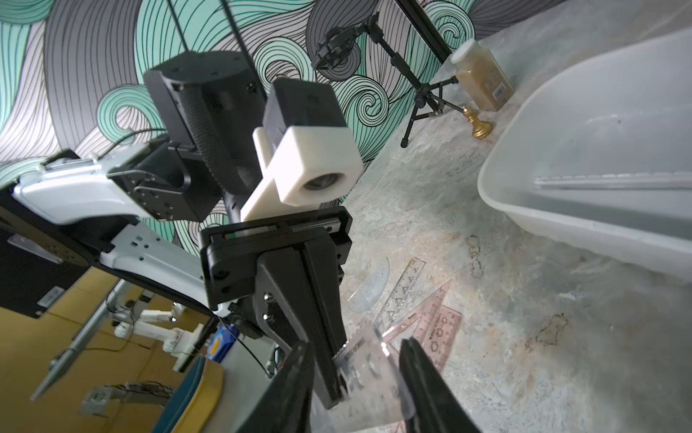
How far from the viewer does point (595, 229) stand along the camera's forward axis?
0.502 feet

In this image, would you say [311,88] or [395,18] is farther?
[395,18]

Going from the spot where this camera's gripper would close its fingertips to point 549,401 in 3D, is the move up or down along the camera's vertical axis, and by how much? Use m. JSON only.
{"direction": "down", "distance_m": 0.075}

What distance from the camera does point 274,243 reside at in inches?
5.97

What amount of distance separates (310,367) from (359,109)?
2.420 ft

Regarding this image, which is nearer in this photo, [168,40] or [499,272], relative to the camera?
[499,272]

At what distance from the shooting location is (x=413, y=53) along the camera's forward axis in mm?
724

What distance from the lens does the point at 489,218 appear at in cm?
28.8

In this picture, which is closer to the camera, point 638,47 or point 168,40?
point 638,47

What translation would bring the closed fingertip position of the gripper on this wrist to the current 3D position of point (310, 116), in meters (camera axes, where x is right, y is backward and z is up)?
(-0.018, -0.008, 0.089)

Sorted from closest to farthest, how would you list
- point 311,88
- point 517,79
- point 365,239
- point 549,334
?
point 311,88 → point 549,334 → point 517,79 → point 365,239

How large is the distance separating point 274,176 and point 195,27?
729 millimetres

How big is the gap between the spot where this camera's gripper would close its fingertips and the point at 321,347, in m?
0.04

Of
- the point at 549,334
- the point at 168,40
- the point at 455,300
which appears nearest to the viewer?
the point at 549,334

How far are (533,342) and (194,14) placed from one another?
2.818ft

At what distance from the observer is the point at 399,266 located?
0.37 meters

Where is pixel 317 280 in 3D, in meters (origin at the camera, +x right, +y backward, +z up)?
(-0.021, -0.149, -0.038)

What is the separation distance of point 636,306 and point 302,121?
24.1 centimetres

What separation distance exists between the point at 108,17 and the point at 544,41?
0.89m

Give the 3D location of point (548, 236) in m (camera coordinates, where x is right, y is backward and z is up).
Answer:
(0.181, -0.225, -0.020)

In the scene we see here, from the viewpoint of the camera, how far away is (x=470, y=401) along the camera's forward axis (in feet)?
0.69

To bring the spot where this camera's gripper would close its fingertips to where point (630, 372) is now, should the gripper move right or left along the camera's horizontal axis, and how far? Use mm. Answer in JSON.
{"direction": "right", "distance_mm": 175}

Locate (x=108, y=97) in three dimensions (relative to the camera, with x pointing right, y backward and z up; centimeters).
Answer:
(-61.0, -60.4, 27.1)

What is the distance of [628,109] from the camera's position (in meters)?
0.22

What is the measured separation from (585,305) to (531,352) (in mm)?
52

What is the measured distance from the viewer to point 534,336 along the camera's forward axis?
0.653 feet

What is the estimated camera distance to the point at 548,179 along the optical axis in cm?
25.4
